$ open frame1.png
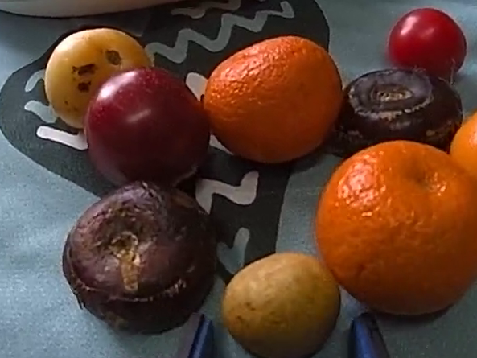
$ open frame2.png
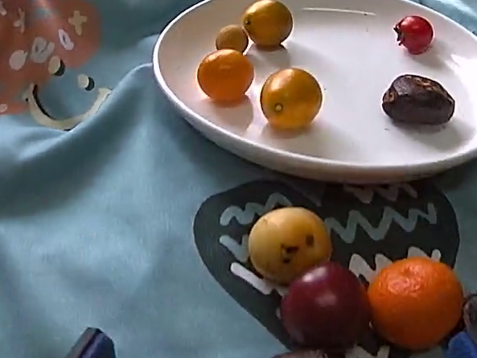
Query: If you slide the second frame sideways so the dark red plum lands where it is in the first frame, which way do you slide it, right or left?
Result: left
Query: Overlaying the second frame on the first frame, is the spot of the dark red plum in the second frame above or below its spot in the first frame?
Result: below
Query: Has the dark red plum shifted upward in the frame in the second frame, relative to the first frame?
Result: no
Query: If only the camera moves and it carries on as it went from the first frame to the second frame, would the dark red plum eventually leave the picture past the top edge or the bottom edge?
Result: the bottom edge
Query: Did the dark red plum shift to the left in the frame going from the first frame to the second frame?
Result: no
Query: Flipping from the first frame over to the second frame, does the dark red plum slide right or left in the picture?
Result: right
